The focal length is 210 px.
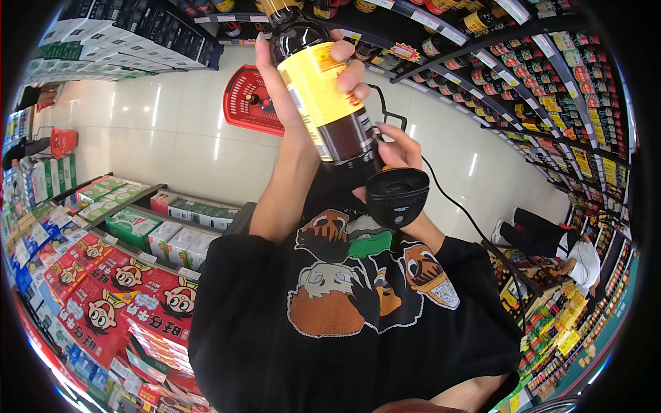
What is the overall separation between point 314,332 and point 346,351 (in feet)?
0.125

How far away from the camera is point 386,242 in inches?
11.70

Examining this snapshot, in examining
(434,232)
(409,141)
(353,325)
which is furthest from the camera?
(434,232)

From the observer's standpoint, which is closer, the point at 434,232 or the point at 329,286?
the point at 329,286

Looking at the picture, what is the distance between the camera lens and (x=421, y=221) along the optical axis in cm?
33.5

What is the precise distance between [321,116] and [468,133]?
154.2 cm

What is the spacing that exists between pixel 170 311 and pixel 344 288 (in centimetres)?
59.2

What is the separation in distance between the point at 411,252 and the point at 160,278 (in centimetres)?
78.0

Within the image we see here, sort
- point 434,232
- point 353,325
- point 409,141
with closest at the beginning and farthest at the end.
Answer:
point 353,325 < point 409,141 < point 434,232

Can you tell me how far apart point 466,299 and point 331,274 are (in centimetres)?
19.3

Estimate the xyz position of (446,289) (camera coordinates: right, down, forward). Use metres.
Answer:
(0.158, 0.114, 0.220)

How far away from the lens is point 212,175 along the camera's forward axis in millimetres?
1468

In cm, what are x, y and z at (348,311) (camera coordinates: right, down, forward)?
(2.7, 11.9, 20.2)

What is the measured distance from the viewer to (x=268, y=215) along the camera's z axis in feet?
1.045

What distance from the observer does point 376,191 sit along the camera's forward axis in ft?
0.685

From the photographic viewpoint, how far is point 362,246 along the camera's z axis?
30.0cm

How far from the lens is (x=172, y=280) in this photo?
56.5 cm

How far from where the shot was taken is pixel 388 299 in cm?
21.3

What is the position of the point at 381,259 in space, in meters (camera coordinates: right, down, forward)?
(0.077, 0.077, 0.260)

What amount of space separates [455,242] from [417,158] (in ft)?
0.743

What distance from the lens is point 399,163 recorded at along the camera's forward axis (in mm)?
209
